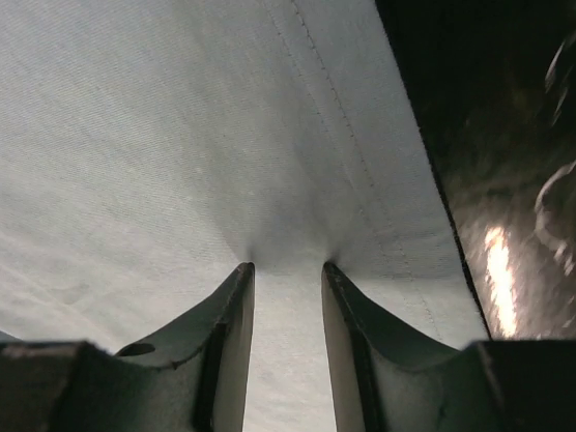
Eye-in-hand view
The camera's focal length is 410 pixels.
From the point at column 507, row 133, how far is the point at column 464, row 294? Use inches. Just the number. 2.5
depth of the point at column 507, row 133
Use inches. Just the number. 3.8
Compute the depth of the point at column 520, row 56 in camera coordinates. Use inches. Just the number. 3.3
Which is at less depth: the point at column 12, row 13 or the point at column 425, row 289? point at column 12, row 13
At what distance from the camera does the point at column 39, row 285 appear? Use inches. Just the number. 8.7
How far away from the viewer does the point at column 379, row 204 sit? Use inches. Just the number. 4.8
